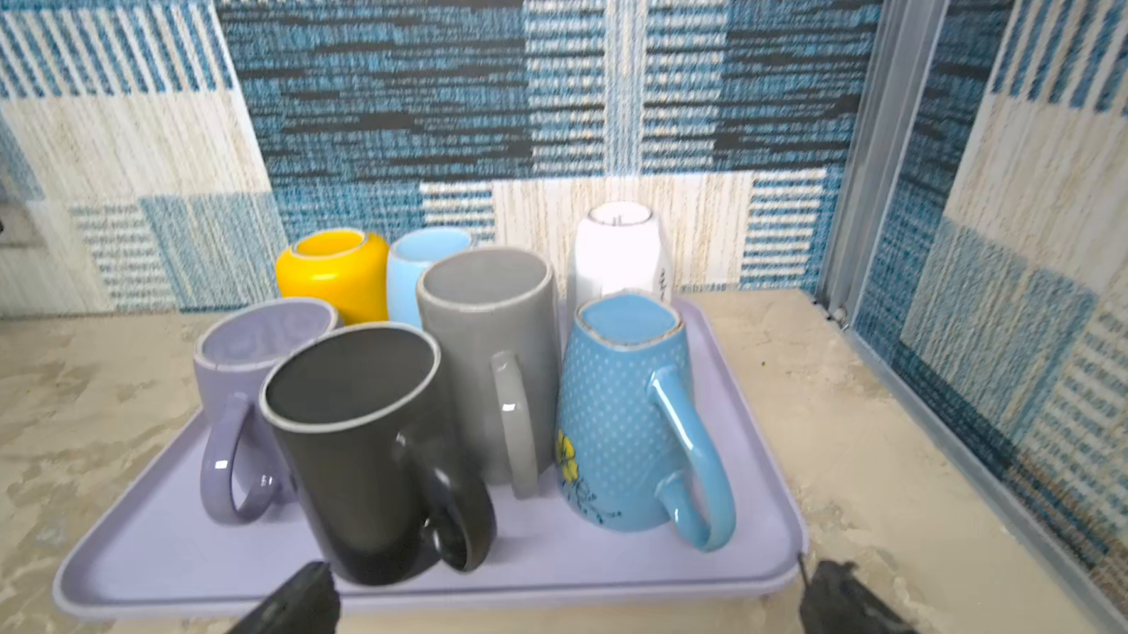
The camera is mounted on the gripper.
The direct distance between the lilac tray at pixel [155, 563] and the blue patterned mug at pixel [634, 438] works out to 26 cm.
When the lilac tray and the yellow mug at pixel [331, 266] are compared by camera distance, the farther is the yellow mug.
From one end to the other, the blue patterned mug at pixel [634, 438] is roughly 12 cm.
